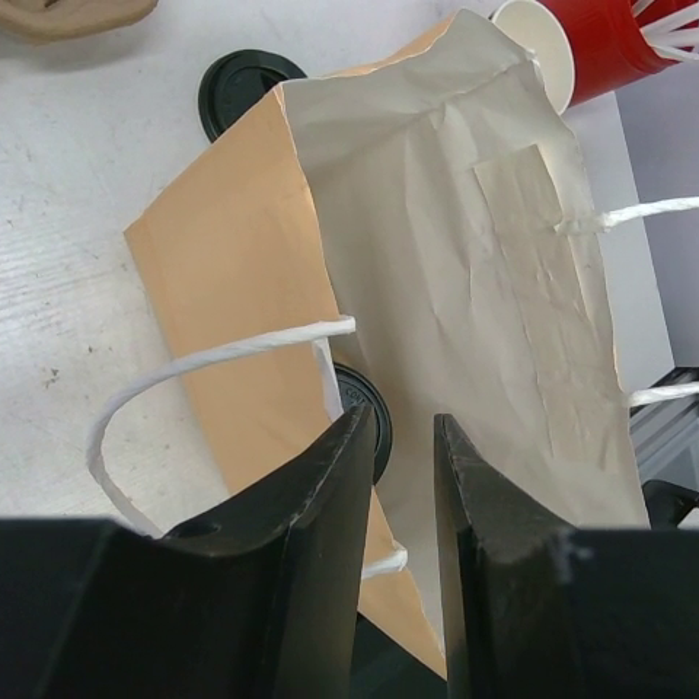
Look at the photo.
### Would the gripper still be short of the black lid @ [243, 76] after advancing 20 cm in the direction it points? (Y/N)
Y.

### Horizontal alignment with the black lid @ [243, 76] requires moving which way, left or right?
Left.

